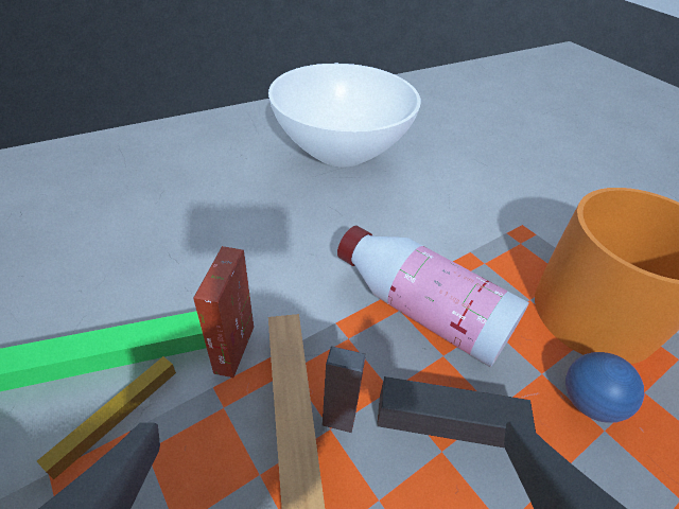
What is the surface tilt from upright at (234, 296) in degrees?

0 degrees

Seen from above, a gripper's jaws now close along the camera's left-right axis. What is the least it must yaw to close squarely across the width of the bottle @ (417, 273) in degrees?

54 degrees

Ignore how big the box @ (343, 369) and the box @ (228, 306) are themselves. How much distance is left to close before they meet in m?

0.065 m

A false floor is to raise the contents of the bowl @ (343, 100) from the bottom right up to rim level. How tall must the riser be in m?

0.064 m

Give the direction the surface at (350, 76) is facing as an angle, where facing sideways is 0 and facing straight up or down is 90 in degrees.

18 degrees

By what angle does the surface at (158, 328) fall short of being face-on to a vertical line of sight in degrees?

0 degrees

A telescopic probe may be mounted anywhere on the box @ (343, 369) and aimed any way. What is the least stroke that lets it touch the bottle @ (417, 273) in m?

0.077 m

